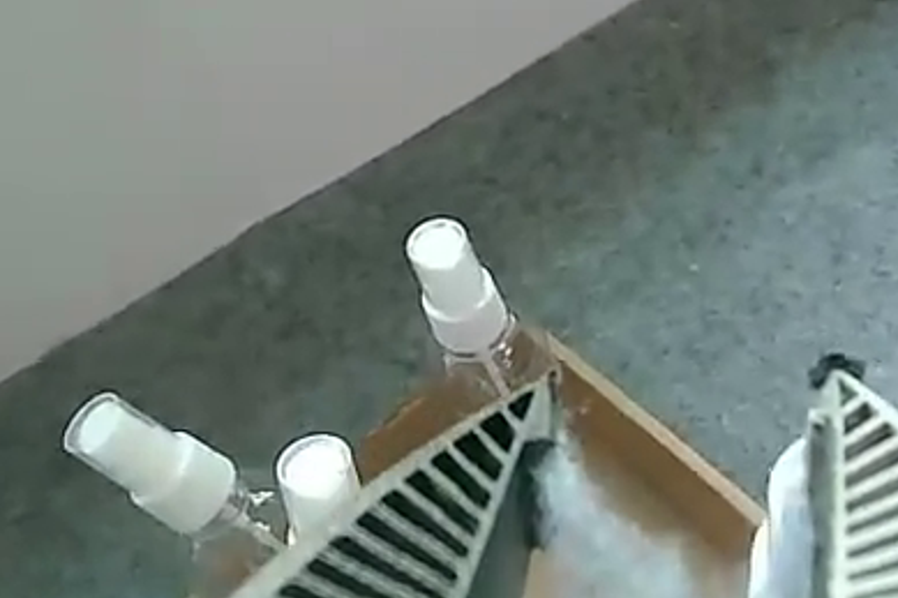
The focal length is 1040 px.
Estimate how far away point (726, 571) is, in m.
0.36
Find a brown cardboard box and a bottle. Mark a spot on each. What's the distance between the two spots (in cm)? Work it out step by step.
Brown cardboard box: pixel (649, 474), depth ≈ 37.5 cm
Bottle: pixel (317, 474), depth ≈ 24.1 cm
Gap in the image plane ≈ 9.0 cm
Depth gap = 37.5 − 24.1 = 13.4 cm
Total distance = √(gap in the image plane² + depth gap²) = √(9.0² + 13.4²) = 16.1 cm
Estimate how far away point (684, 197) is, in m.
0.47
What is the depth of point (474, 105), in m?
0.54
